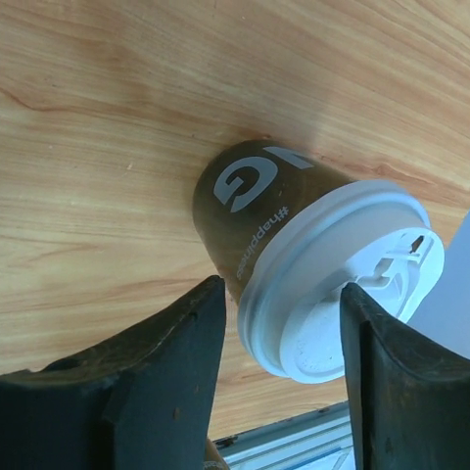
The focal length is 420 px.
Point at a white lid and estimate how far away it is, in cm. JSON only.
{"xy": [358, 239], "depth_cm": 13.9}
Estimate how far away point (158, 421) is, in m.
0.080
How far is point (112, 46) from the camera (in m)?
0.159
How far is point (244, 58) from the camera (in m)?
0.192
